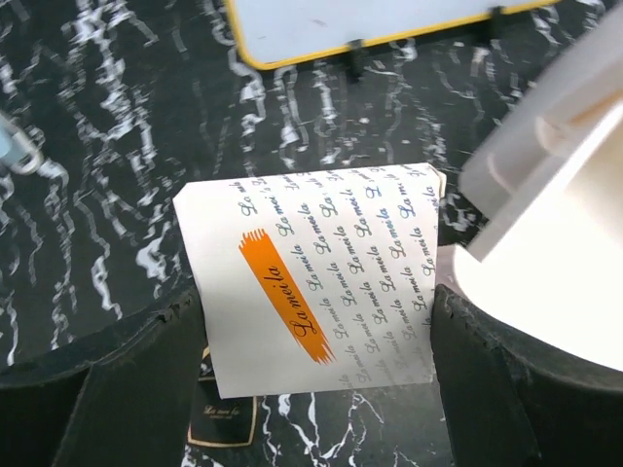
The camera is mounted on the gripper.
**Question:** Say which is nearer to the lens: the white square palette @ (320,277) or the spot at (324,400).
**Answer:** the white square palette @ (320,277)

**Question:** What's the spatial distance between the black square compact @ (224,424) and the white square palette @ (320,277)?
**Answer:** ~12.7 inches

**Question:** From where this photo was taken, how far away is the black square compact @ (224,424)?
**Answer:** ~15.5 inches

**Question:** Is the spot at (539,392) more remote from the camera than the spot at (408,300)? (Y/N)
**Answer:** N

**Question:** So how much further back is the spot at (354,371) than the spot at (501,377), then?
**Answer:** ~2.5 inches

